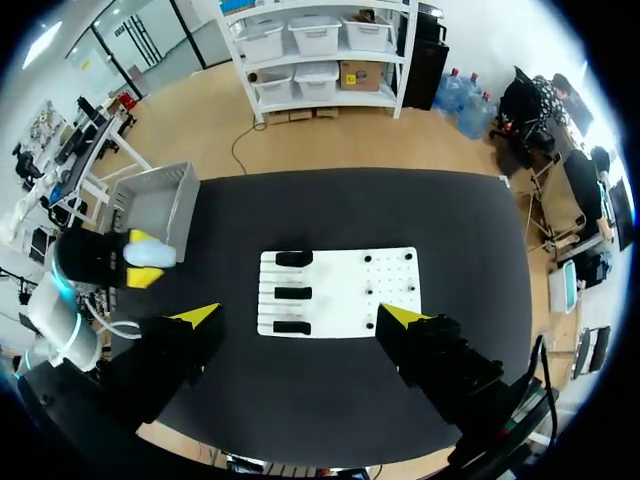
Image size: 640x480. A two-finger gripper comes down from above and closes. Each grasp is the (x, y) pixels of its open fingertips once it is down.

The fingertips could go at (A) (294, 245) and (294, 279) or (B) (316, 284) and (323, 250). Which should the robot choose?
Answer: A

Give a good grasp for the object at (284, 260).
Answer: [[295, 274], [296, 249]]

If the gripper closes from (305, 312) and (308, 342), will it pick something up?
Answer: Yes

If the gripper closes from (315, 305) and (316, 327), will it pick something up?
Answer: No

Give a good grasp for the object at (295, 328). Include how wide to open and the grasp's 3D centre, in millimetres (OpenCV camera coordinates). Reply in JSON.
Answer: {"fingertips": [[293, 315], [293, 338]], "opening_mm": 41, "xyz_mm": [-24, 160, 339]}

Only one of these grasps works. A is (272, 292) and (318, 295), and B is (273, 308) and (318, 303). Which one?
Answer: A

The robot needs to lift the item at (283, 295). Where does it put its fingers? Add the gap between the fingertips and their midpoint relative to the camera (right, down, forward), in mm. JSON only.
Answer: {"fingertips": [[294, 305], [295, 282]], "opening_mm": 40, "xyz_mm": [-22, 105, 357]}

